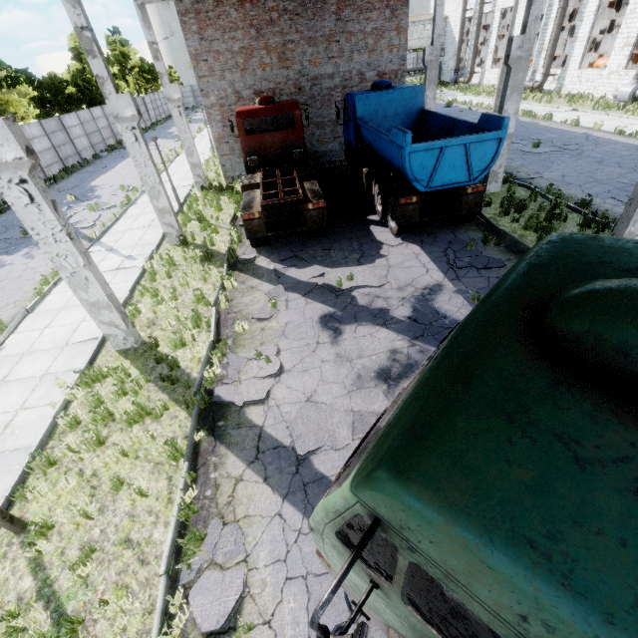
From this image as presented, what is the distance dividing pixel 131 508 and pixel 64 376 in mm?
4241

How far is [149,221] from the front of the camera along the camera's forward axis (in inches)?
588

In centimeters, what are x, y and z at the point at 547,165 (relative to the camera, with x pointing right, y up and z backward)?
(1058, 708, -1476)

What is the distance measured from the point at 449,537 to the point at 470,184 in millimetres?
11252

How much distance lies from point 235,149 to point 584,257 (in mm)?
18951

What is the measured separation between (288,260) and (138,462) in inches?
273

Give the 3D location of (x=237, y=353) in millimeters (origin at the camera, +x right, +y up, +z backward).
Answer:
(-1876, -794, -7367)

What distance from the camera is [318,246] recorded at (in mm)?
10984

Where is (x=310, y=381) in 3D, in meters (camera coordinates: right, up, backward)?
(-0.17, -1.27, -6.48)

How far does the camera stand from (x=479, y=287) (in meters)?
8.25

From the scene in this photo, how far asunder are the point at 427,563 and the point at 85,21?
1333 centimetres

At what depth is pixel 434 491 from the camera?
4.04 ft

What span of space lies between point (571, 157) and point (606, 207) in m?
6.45

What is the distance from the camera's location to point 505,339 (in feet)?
5.93

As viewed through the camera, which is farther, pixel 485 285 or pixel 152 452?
pixel 485 285

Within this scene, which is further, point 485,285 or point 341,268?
point 341,268

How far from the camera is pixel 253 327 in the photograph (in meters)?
8.03

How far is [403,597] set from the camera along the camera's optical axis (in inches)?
68.1

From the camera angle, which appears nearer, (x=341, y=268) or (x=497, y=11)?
(x=341, y=268)

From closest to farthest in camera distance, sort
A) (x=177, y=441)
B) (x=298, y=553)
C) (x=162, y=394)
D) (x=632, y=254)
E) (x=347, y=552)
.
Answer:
(x=347, y=552)
(x=632, y=254)
(x=298, y=553)
(x=177, y=441)
(x=162, y=394)

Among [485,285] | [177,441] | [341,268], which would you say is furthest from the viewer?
[341,268]

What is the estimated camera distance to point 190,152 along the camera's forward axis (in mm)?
16812

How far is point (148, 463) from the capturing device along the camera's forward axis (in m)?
5.50
